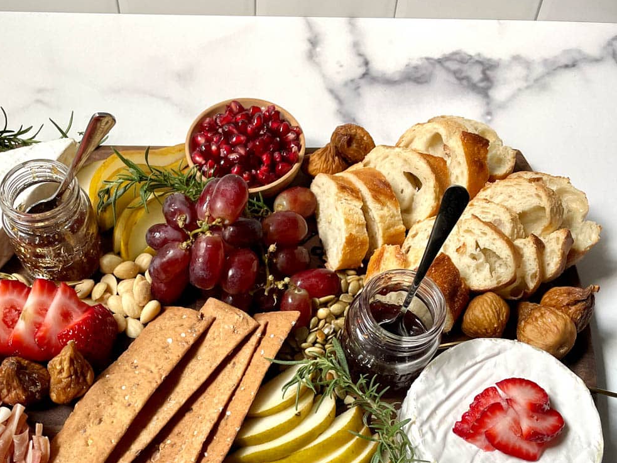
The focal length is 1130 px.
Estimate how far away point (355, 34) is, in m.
0.885
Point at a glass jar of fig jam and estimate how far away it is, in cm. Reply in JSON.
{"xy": [51, 228], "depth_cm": 66.3}
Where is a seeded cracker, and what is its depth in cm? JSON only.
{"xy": [229, 422], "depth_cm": 62.8}
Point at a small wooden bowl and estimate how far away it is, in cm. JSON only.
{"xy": [248, 103], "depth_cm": 75.4}
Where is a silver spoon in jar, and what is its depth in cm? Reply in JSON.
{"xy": [431, 251], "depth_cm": 58.8}
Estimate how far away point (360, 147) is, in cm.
74.3
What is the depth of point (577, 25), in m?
0.888
